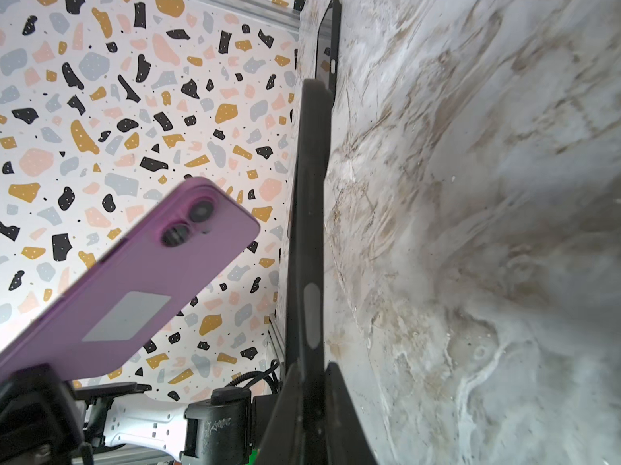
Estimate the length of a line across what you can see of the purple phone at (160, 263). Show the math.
Real size: about 13.1 cm
Opposite edges: (52, 367), (230, 198)
Size in pixels = sqrt((230 - 52)^2 + (367 - 198)^2) = 245 px
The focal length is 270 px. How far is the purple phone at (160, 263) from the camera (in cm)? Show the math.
Depth = focal length * real size / size in pixels = 270 * 13.1 / 245 = 14.4 cm
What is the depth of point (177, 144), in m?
0.649
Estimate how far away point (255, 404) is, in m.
0.388
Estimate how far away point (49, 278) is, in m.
0.589
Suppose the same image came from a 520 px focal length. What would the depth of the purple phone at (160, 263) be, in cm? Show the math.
Depth = focal length * real size / size in pixels = 520 * 13.1 / 245 = 27.8 cm
